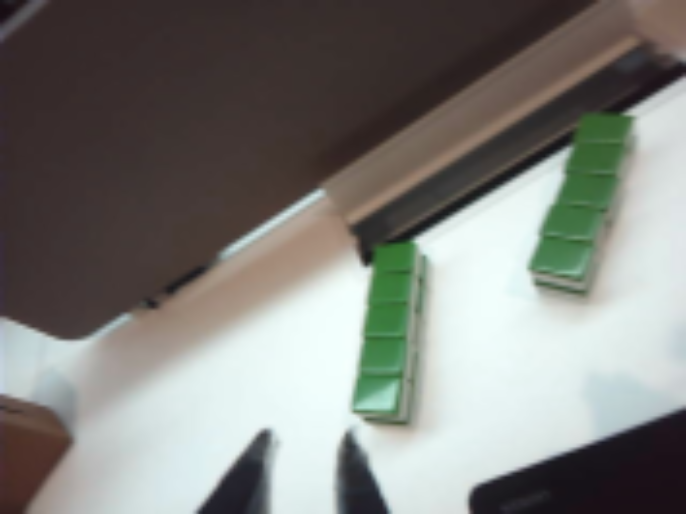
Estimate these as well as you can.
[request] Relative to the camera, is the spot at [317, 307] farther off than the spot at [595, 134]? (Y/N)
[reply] Y.
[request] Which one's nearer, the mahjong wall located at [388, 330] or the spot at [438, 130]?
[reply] The mahjong wall located at [388, 330].
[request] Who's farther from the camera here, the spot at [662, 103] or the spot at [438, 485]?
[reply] The spot at [662, 103].
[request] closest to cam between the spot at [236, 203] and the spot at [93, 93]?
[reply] The spot at [93, 93].
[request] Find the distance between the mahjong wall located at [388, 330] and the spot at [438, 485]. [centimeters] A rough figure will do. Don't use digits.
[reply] Thirteen centimetres.
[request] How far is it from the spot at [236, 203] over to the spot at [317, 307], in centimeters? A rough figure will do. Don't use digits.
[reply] Sixteen centimetres.
